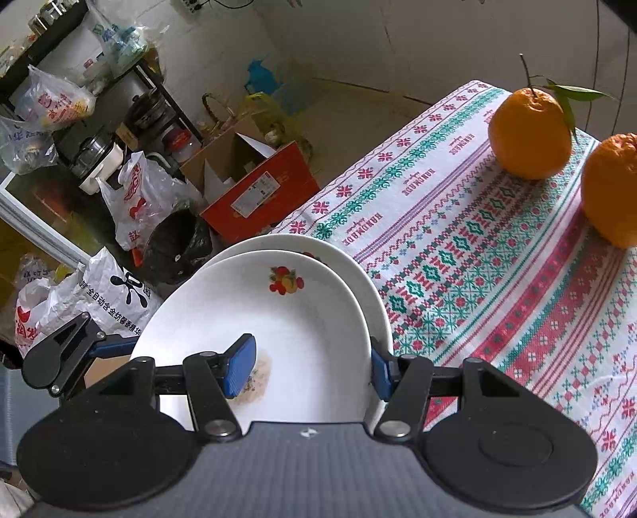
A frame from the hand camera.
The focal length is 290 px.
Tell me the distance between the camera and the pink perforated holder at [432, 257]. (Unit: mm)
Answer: No pink perforated holder in view, so I can't say.
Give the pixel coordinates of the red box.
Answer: [259, 191]
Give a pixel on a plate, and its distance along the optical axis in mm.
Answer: [279, 319], 177 mm
